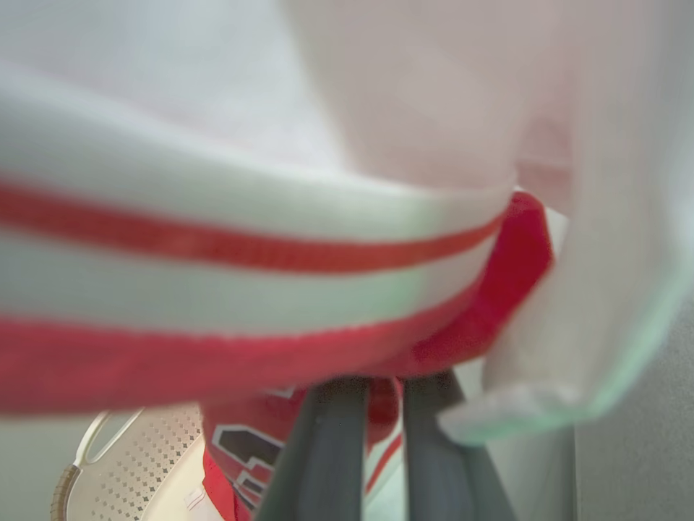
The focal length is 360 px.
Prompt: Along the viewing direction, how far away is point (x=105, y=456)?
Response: Around 40.9 cm

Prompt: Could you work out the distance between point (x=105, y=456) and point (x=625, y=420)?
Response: Around 54.2 cm

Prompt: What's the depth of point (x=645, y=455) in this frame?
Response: Around 25.7 cm

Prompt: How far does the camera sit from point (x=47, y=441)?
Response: Around 55.2 cm

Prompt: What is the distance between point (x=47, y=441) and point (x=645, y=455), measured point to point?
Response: Around 75.6 cm

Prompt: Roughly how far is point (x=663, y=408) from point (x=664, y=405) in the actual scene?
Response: Around 0.3 cm

